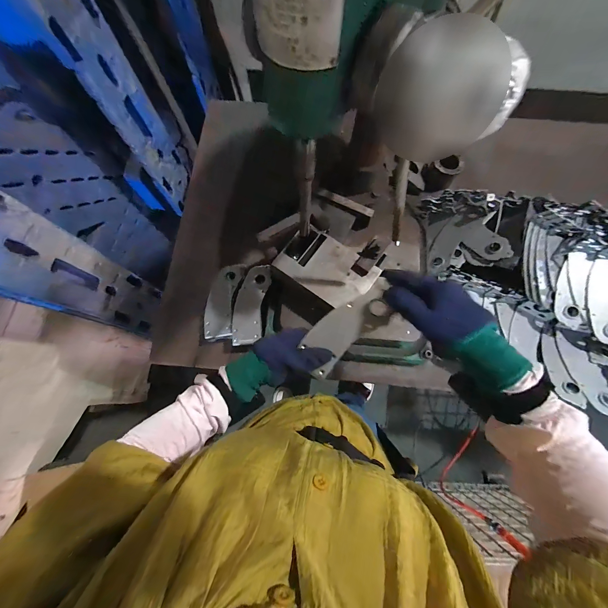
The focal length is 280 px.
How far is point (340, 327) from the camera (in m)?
0.412
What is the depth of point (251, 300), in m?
0.601
